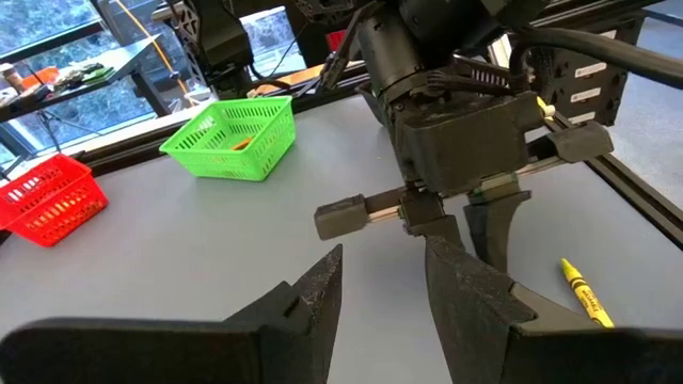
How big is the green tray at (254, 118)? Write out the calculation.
Real size ≈ 16.6 cm
Edge pixels: (169, 139), (295, 139)
Apparent size = 295 − 169 = 126 px
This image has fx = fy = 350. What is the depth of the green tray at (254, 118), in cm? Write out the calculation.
Distance from the camera = focal length × real size ÷ apparent size = 350 × 16.6 ÷ 126 = 46.1 cm
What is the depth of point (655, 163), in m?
1.206
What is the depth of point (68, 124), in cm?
311.1
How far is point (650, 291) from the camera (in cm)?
20.9
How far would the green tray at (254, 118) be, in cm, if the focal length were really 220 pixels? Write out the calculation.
Distance from the camera = focal length × real size ÷ apparent size = 220 × 16.6 ÷ 126 = 29.0 cm
